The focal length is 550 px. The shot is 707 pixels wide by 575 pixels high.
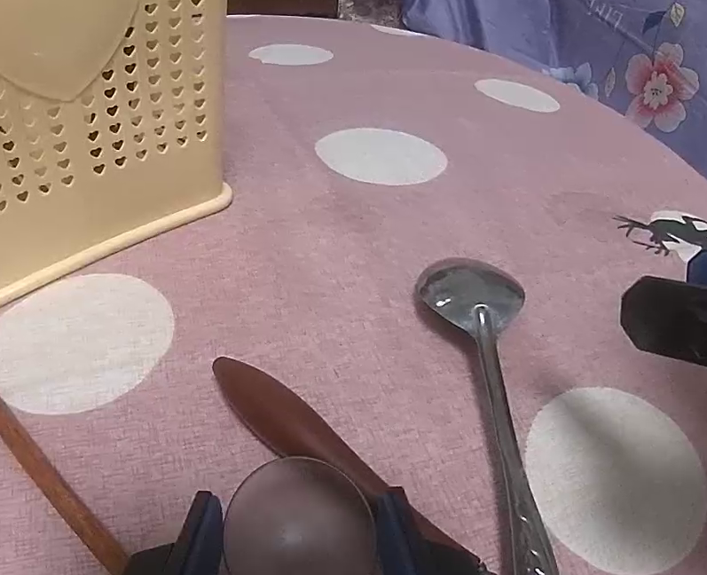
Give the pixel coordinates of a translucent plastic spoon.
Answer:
[301, 551]

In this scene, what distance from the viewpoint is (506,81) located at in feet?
1.429

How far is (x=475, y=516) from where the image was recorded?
0.444 ft

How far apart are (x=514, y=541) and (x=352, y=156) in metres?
0.212

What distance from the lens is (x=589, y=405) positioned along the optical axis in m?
0.170

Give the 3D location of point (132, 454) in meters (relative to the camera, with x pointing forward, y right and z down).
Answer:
(0.139, -0.062, 0.046)

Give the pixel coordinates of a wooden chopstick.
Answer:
(43,471)

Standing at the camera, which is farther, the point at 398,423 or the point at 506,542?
the point at 398,423

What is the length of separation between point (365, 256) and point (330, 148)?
0.325ft

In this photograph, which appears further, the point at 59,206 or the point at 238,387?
the point at 59,206

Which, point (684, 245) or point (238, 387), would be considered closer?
point (238, 387)

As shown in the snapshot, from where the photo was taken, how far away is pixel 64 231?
0.617 ft

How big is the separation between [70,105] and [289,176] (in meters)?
0.120

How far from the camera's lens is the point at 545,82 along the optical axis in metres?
0.453

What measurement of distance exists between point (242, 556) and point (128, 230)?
14.7 cm

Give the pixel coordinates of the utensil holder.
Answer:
(43, 81)

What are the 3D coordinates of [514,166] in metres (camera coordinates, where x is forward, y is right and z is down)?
(0.301, 0.093, -0.071)

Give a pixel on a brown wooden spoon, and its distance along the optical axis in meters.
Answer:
[292,427], 0.140 meters

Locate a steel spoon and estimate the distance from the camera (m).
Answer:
[487,338], 0.176 m

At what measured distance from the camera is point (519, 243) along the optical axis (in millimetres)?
238

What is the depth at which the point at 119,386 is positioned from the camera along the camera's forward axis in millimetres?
157

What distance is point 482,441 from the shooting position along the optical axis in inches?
6.10
